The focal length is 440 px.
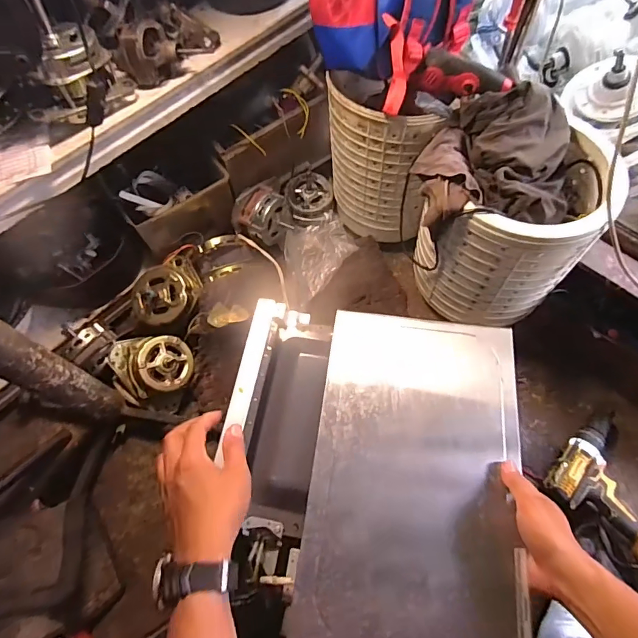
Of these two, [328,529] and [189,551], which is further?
[328,529]

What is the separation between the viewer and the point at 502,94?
0.645 m

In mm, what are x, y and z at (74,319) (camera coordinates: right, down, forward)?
(-498, -4, 908)

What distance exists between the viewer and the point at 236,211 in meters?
0.922

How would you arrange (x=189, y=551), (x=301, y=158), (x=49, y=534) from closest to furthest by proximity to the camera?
1. (x=189, y=551)
2. (x=49, y=534)
3. (x=301, y=158)

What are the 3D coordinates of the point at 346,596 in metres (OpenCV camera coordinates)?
(0.032, 0.314, 0.528)

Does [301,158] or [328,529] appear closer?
[328,529]

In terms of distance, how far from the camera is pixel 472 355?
0.652 m

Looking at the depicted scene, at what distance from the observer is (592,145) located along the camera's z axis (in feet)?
2.276

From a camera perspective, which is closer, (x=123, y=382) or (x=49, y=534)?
(x=49, y=534)

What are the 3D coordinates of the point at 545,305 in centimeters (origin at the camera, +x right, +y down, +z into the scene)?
(46.1, -3.2, 87.9)

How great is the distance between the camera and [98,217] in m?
0.877

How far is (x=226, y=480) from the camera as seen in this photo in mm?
445

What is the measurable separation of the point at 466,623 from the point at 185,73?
34.15 inches

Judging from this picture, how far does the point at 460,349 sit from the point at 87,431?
735 mm

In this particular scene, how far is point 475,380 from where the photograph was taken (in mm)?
631

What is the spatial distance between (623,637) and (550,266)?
0.471m

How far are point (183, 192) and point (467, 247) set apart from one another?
1.895 feet

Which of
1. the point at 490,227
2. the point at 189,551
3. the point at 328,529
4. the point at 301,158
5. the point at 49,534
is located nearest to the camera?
the point at 189,551

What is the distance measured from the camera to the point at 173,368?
33.81 inches

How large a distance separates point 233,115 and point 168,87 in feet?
0.797

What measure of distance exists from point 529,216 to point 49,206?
853 mm

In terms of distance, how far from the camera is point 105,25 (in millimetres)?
674
